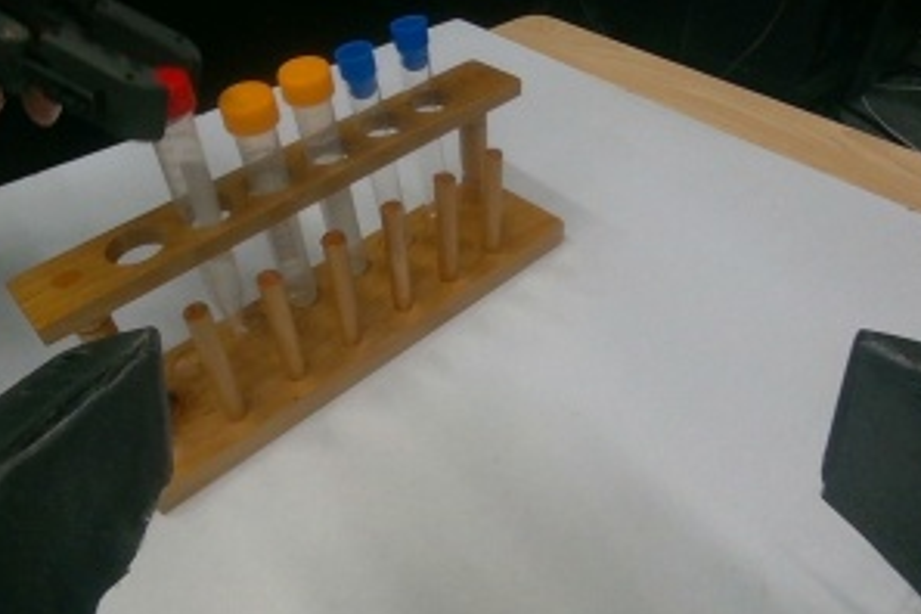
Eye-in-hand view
Up or down: where is the red cap at pixel x=175, y=79 in the image relative to the wooden peg stand at pixel x=255, y=376?
up
If the fingers spread to 0.8 cm, is the orange cap at pixel x=246, y=103 too wide for them? Write 1 for yes and 0 for no.
1
In the image, going from the wooden peg stand at pixel x=255, y=376 to the orange cap at pixel x=246, y=103, is the direction up or down?
up
